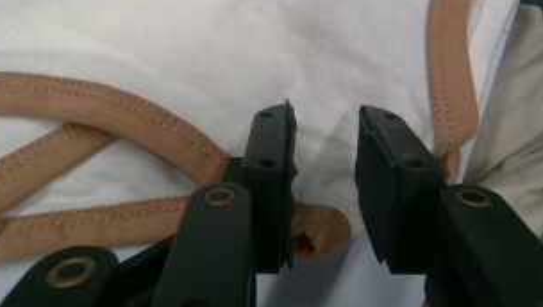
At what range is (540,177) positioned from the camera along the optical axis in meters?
0.20

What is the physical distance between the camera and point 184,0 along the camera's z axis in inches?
5.13

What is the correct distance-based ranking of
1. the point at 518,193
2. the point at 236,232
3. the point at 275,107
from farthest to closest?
the point at 518,193 → the point at 275,107 → the point at 236,232

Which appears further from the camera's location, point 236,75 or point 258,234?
point 236,75

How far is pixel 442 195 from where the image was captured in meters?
0.07

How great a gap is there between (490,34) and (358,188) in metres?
0.08

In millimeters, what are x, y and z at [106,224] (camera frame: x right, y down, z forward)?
(-42, 18, 103)

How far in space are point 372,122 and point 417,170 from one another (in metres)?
0.02

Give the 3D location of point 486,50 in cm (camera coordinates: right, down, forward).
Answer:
(7.5, -3.6, 12.9)

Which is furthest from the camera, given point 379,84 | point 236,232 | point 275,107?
point 379,84

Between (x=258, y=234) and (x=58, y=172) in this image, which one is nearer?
(x=258, y=234)

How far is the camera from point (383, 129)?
8.8 centimetres

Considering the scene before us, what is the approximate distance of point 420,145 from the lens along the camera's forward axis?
0.266 ft

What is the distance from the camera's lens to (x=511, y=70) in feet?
0.79

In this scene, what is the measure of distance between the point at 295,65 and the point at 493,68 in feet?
0.23

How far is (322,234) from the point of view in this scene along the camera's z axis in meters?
0.10

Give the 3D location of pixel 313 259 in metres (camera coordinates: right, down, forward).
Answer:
(0.011, 0.028, 0.103)

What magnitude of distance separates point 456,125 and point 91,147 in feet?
0.33

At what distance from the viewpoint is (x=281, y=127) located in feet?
0.29

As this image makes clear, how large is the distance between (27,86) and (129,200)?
42mm

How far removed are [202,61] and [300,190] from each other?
52 mm

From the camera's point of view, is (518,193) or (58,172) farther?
(518,193)

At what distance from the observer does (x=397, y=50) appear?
0.404 feet
